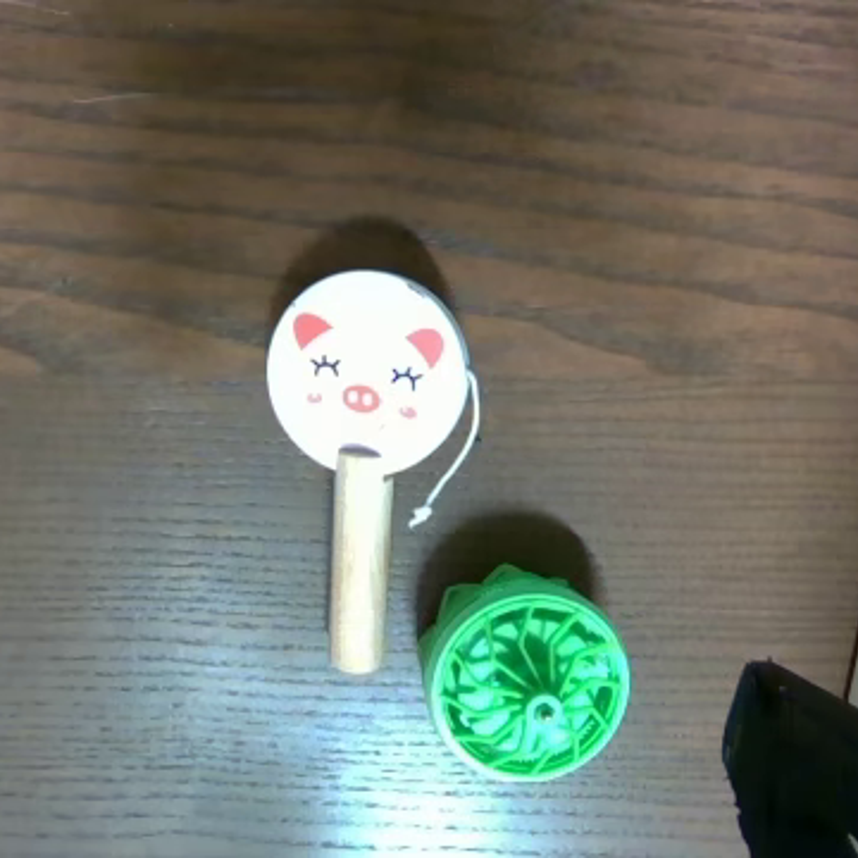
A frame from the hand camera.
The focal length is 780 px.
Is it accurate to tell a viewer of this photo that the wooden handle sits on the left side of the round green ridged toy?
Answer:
yes
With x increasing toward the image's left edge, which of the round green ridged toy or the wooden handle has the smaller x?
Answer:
the round green ridged toy
